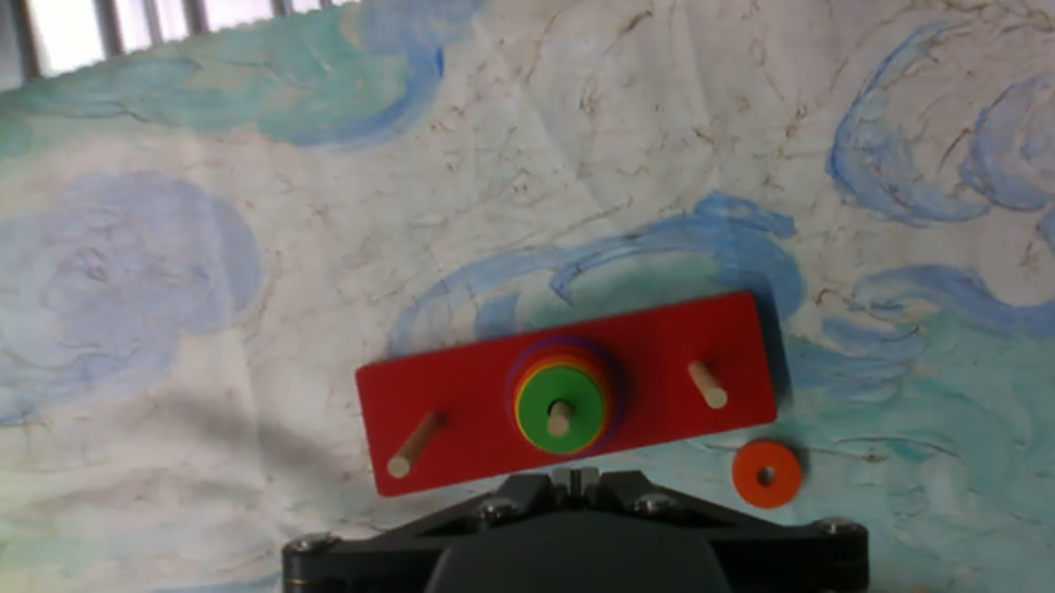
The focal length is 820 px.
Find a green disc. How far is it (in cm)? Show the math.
Pixel: (558, 383)
Edges: (518, 409), (604, 409)
Span in pixels = 604 − 518 = 86 px
Real span ≈ 3.5 cm
Depth = focal length × real span / span in pixels = 820 × 3.5 / 86 = 33.4 cm
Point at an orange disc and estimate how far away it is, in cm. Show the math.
Pixel: (765, 467)
Edges: (732, 474), (801, 474)
Span in pixels = 801 − 732 = 69 px
Real span ≈ 3.0 cm
Depth = focal length × real span / span in pixels = 820 × 3.0 / 69 = 35.7 cm
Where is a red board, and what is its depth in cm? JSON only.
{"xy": [445, 381], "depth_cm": 36.3}
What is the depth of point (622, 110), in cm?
37.0
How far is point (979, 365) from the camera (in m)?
0.369
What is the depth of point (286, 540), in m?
0.372
